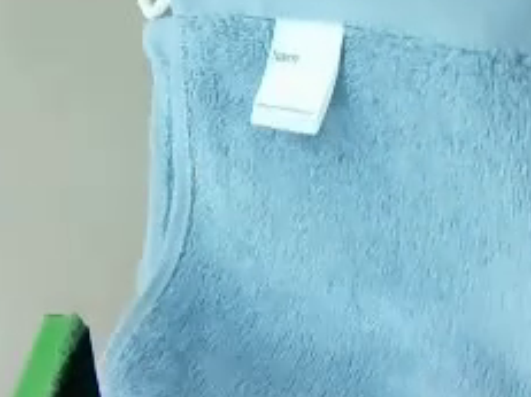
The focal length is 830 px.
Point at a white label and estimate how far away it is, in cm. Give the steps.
Location: (304, 63)
Opposite edges: (284, 130), (314, 21)
Size in pixels = √((314 − 284)² + (130 − 21)²) = 113 px
Real size ≈ 3.4 cm
Depth = focal length × real size ÷ size in pixels = 830 × 3.4 ÷ 113 = 25.0 cm
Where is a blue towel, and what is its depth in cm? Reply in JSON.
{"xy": [359, 287], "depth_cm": 25.4}
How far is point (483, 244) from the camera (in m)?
0.218
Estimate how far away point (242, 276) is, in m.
0.283
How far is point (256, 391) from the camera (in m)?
0.264
